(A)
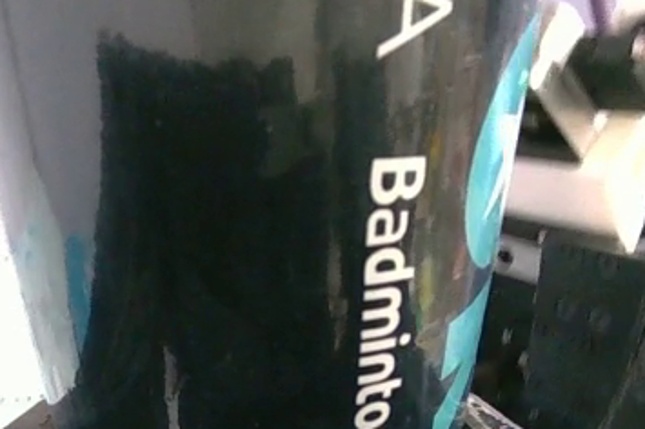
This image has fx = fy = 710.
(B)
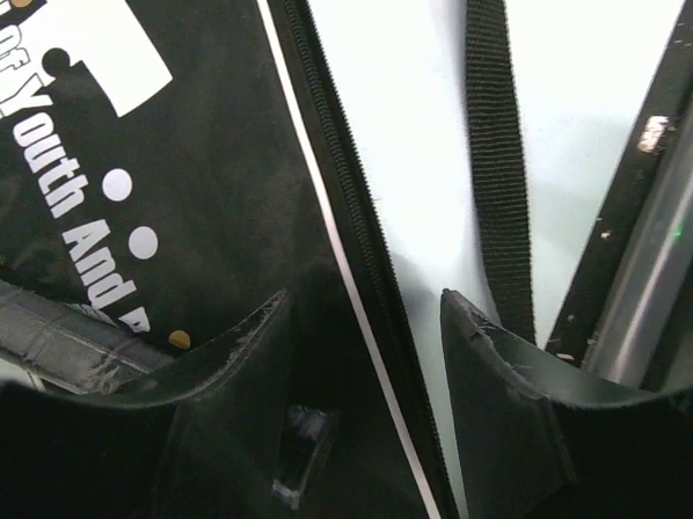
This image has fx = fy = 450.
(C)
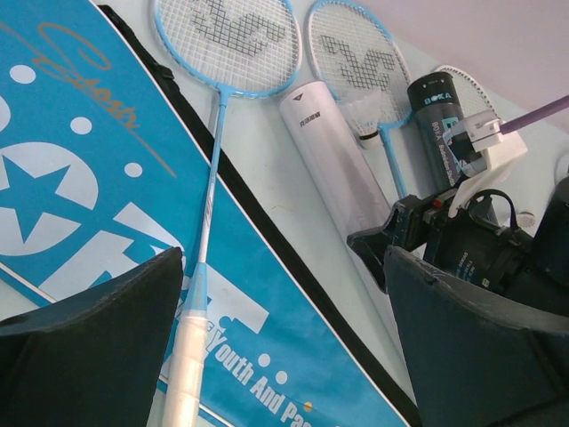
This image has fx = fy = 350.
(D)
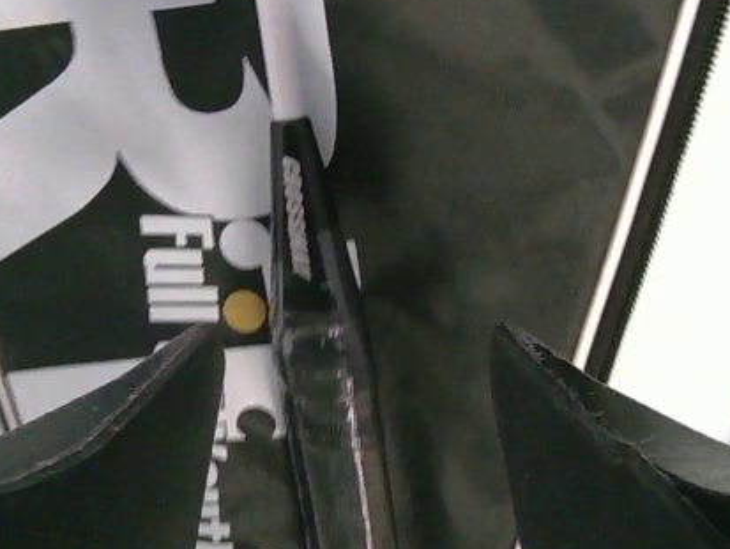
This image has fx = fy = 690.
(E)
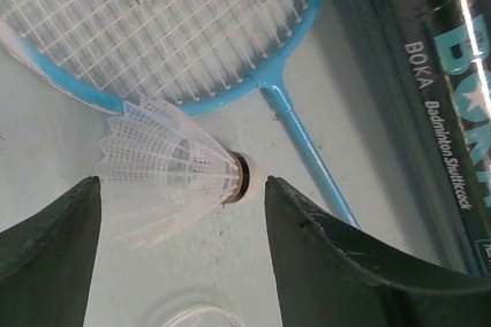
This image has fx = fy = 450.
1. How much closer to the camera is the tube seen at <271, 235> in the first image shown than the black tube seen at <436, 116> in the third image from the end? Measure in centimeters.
42.5 centimeters.
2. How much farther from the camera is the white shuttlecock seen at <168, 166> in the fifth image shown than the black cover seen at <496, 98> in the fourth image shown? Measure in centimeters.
3.0 centimeters.
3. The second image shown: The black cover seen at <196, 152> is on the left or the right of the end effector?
Left.
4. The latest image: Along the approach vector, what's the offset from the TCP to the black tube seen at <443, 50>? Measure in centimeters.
Around 8.5 centimeters.
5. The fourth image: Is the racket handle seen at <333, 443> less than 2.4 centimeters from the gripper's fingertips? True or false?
False.
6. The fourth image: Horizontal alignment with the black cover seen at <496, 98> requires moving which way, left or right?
Right.
